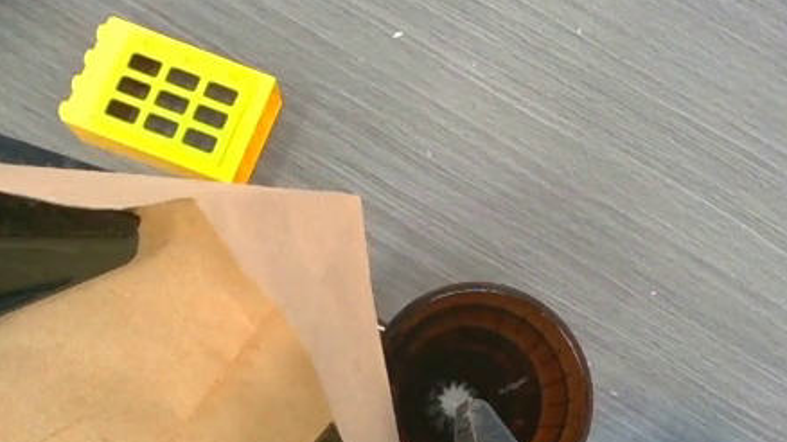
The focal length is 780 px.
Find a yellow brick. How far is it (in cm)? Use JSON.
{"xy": [166, 105], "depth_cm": 41.2}
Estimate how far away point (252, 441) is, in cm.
15.6
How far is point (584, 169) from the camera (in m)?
0.465
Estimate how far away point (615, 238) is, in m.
0.460
